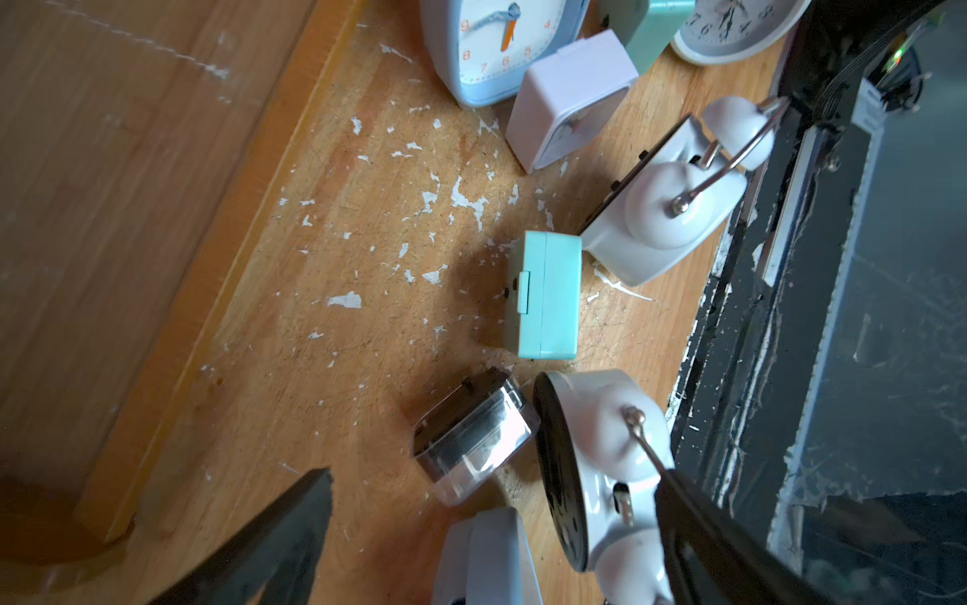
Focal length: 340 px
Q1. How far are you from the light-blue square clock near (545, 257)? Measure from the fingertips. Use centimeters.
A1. 10.2 centimeters.

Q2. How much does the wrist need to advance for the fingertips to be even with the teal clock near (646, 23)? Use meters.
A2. 0.186 meters.

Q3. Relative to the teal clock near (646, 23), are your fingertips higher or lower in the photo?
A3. Lower.

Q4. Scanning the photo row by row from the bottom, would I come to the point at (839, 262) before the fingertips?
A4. No.

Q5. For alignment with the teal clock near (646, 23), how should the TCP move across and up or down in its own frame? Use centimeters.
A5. Right by 9.4 centimeters, up by 13.1 centimeters.

